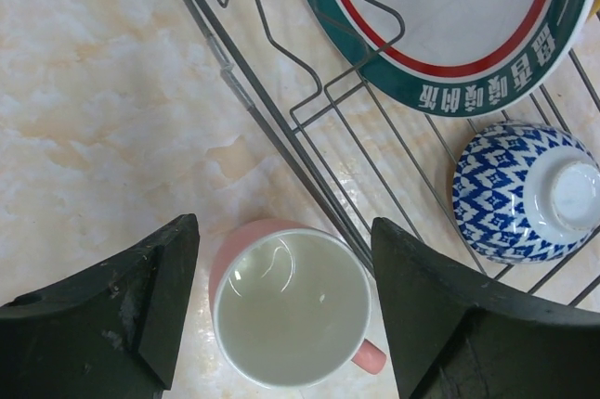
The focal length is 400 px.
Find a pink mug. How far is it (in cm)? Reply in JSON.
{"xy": [290, 289], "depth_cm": 29.5}
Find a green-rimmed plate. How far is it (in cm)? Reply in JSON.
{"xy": [492, 8], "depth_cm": 21.4}
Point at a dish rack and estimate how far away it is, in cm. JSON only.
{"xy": [295, 139], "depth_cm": 30.2}
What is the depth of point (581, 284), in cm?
36.9
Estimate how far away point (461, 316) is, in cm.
7.3
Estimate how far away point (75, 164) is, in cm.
26.9
